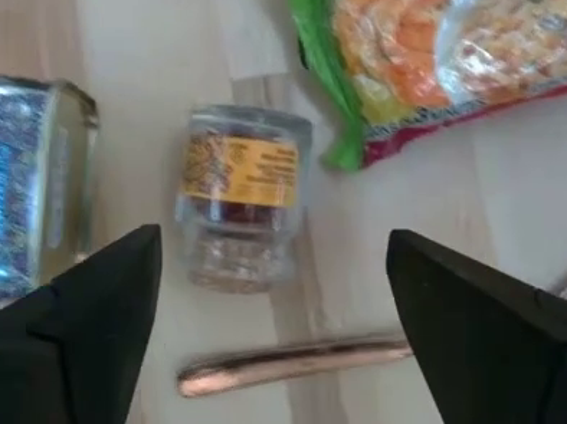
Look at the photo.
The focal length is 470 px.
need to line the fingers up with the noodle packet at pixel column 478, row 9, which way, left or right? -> Pretty sure it's right.
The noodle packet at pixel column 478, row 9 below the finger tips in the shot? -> No.
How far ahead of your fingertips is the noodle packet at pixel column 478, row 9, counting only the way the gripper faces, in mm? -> 57 millimetres ahead.
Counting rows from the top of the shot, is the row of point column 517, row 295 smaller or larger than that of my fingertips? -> The row number is larger for point column 517, row 295.
